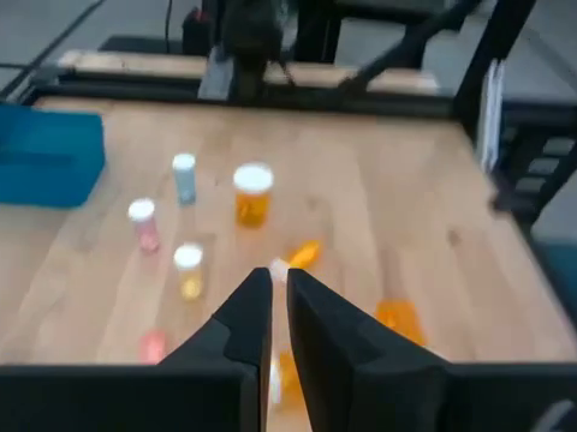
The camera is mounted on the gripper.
Which side edge of the image does the small pinkish bottle at 141,208 manage to be nearer to than the white cap at 254,175, right or left?
[a] right [b] left
[b] left
After a horizontal flip of the picture, would the white cap at 254,175 sit further to the right or left than the small pinkish bottle at 141,208?
[a] right [b] left
[b] left
